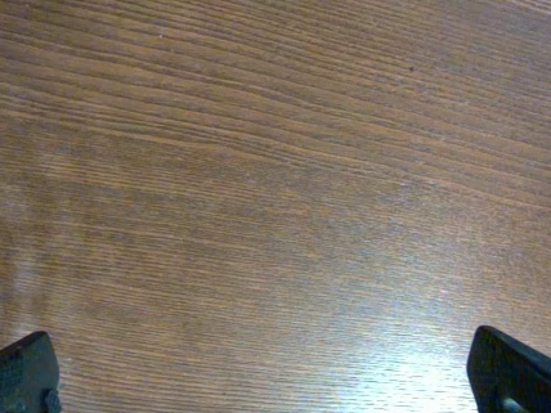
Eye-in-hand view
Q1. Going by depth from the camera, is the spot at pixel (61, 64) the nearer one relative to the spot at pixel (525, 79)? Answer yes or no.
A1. yes

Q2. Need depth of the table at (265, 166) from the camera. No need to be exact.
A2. around 203mm

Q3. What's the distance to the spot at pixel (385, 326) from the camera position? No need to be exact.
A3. around 225mm

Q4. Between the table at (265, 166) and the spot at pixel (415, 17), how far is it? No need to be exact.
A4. around 107mm

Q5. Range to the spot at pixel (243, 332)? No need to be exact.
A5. around 210mm

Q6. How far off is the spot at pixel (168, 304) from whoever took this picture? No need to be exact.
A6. around 201mm

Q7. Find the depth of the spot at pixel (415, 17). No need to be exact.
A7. around 210mm

